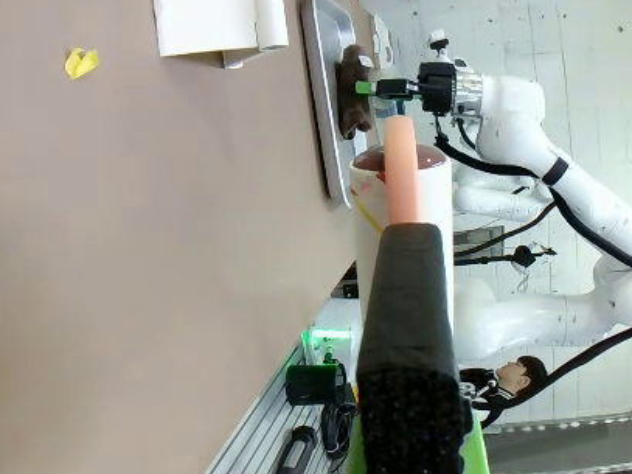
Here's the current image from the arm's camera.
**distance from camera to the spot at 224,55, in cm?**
55.2

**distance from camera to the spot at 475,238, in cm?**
290.7

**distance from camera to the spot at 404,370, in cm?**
10.3

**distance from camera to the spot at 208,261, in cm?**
49.9

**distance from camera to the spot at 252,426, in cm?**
86.4

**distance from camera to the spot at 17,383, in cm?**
26.7

